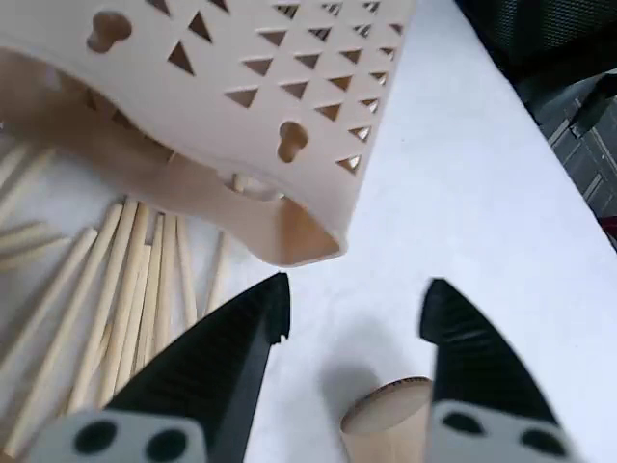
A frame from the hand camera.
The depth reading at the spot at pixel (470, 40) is 318 mm.
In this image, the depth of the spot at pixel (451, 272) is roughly 275 mm.
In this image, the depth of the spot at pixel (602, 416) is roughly 317 mm.
